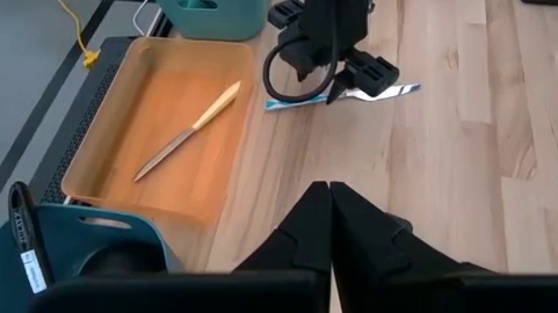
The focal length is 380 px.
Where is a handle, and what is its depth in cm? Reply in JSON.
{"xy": [226, 97], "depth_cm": 55.1}
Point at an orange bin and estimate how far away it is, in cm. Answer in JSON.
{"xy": [178, 73], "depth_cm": 59.9}
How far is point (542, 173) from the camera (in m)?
0.471
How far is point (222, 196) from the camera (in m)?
0.491
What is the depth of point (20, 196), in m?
0.359
